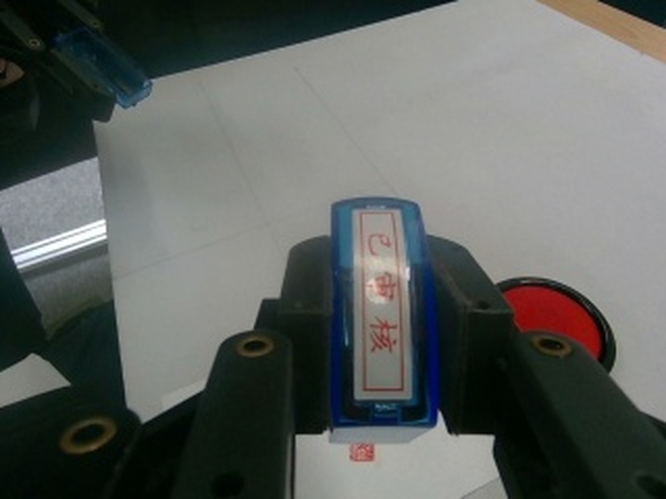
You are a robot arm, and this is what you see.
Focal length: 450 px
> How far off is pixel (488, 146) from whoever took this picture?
about 35.0 cm
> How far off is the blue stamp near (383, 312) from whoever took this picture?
about 8.6 cm
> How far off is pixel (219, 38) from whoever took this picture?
about 64.4 cm
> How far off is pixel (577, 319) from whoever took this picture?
about 23.4 cm
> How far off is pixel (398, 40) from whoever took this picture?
about 47.5 cm
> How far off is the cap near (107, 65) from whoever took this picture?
about 26.1 cm
